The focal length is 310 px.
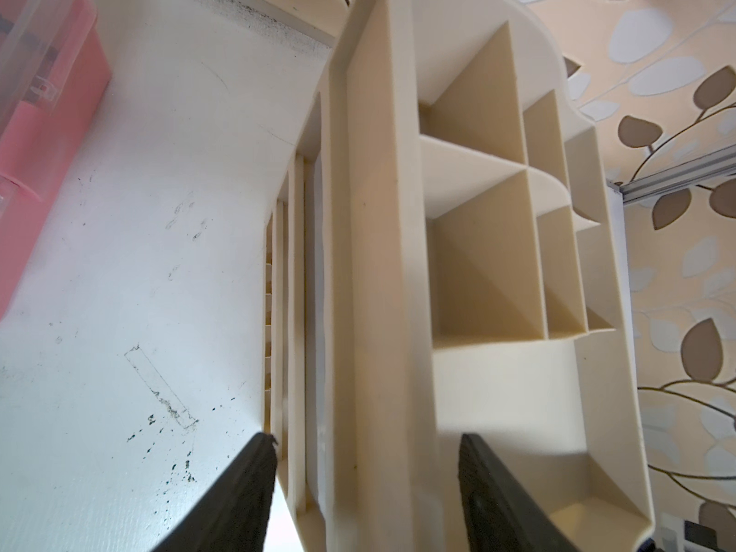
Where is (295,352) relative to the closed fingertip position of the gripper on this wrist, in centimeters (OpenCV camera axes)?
(-4.1, -1.0, 7.9)

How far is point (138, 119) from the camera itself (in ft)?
0.987

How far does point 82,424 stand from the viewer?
0.253 m

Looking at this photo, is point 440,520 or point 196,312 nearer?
point 440,520

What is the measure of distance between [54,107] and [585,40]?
0.570m

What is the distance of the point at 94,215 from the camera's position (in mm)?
275

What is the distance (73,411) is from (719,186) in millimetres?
1001

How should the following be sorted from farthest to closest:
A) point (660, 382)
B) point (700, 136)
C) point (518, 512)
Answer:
point (660, 382) → point (700, 136) → point (518, 512)

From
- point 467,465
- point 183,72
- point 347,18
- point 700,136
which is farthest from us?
point 700,136

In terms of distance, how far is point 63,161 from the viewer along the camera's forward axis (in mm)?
252

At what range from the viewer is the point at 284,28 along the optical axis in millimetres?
382

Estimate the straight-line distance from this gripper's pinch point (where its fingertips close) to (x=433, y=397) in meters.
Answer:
0.034

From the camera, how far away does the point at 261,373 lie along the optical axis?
31.4 cm

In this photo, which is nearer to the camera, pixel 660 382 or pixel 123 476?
pixel 123 476

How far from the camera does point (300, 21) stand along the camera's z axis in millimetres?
396

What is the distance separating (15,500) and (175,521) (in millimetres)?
112

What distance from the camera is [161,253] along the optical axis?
0.962 ft

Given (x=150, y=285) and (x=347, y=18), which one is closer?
(x=347, y=18)

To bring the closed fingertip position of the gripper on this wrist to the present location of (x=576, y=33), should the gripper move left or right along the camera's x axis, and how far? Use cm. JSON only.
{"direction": "right", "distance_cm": 26.9}

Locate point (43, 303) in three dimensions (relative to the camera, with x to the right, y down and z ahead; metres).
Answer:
(-0.268, 0.021, 0.253)

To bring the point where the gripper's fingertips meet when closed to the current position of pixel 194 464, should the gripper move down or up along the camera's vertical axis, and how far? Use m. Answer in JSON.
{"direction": "down", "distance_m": 0.111}

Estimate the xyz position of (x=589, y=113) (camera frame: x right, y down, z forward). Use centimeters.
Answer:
(37.2, -25.5, 51.5)

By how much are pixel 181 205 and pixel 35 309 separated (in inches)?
5.40

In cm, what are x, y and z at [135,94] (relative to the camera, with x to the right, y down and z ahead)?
(-23.0, -16.7, 30.3)

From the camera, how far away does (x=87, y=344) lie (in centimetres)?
26.1

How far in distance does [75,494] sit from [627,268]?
939 millimetres

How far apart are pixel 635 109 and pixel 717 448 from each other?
563 millimetres
